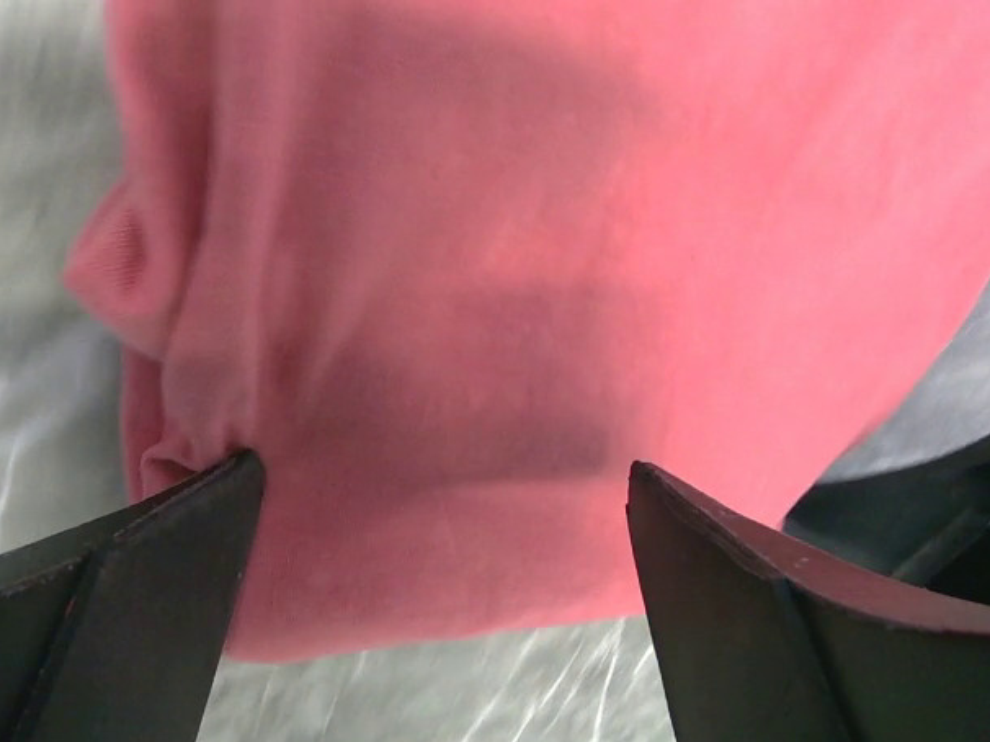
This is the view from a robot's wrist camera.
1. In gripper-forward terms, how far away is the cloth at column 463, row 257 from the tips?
Looks like 0.035 m.
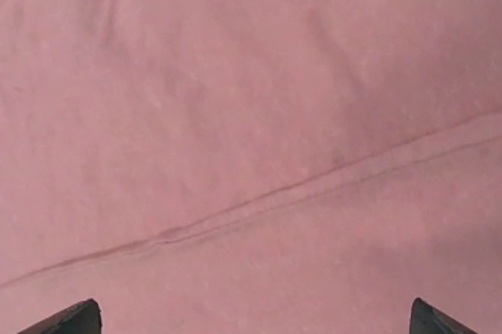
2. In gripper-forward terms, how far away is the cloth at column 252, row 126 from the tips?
Looks like 0.113 m.
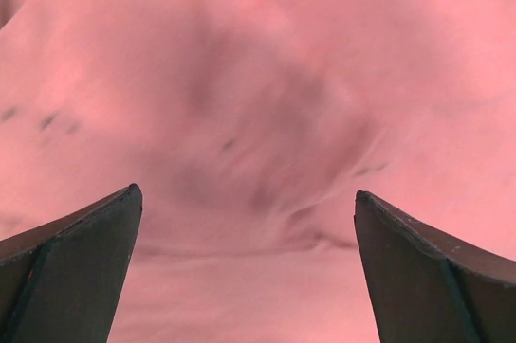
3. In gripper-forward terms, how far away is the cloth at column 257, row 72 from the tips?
Looks like 0.080 m.
